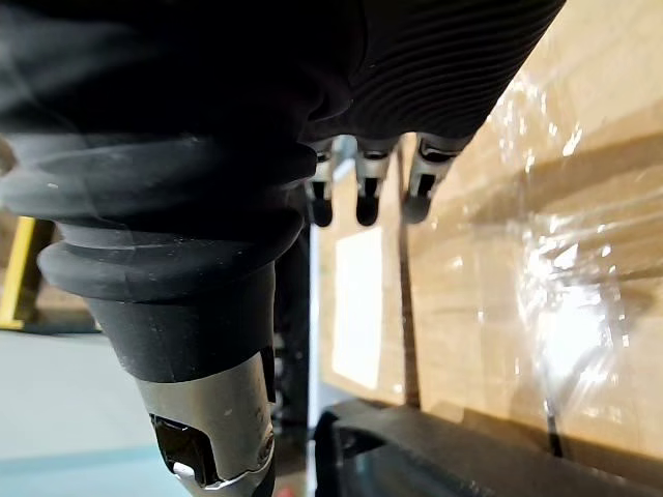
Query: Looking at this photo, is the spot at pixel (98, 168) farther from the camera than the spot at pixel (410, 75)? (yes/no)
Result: no
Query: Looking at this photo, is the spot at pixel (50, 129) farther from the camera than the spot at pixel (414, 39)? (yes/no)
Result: no
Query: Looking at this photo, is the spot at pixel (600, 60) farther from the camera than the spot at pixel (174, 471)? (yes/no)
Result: yes
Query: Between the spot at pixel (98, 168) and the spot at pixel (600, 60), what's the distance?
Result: My estimate is 0.202 m.
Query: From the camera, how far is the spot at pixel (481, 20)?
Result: Roughly 0.065 m.
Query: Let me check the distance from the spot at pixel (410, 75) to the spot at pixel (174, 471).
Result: Around 0.115 m, point to point.
